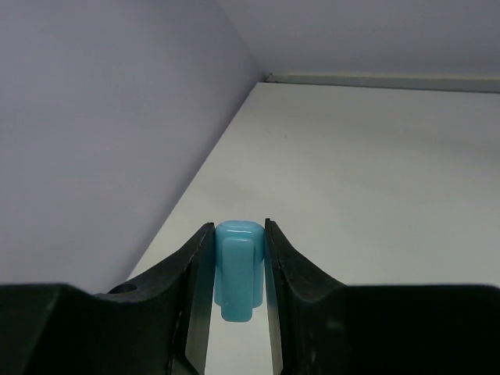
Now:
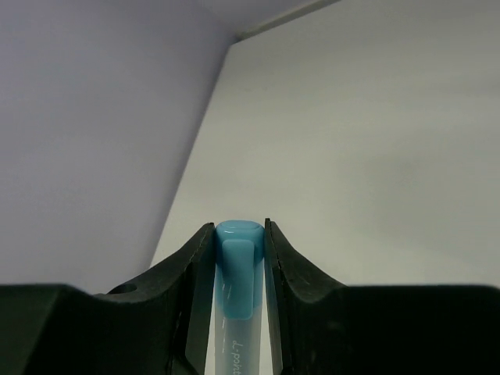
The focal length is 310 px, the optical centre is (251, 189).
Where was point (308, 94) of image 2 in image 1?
[324, 156]
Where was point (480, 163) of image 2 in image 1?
[449, 261]
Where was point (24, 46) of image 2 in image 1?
[84, 43]
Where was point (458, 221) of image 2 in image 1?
hidden
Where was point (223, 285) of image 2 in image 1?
moved
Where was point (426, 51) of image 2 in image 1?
[427, 160]
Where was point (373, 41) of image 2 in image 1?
[387, 133]
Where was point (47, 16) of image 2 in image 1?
[111, 21]
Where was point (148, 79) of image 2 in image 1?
[181, 95]
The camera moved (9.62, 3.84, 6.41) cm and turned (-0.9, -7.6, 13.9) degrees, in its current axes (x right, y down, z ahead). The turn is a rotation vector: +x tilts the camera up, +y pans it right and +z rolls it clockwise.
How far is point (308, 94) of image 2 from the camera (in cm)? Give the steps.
Match in image 1: (324, 156)
Lens distortion: small
With the camera's turn undone = (324, 156) rotated by (0.9, 7.6, -13.9) degrees = (358, 127)
Disparity in x = 358 - 308 = 50 px
Pixels from centre = 358 - 251 = 107 px
Depth = (focal length × move right - pixels from centre × move ahead) / disparity = (310 × 9.62 - 107 × 6.41) / 50 = (2982.2 - 685.87) / 50 = 2296.33 / 50 = 45.9 cm
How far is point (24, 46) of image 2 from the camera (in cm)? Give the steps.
Match in image 1: (84, 43)
Lens distortion: small
With the camera's turn undone = (84, 43) rotated by (0.9, 7.6, -13.9) degrees = (104, 84)
Disparity in x = 104 - 24 = 80 px
Pixels from centre = 104 - 251 = -147 px
Depth = (focal length × move right - pixels from centre × move ahead) / disparity = (310 × 9.62 - (-147) × 6.41) / 80 = (2982.2 - (-942.27)) / 80 = 3924.47 / 80 = 49.1 cm
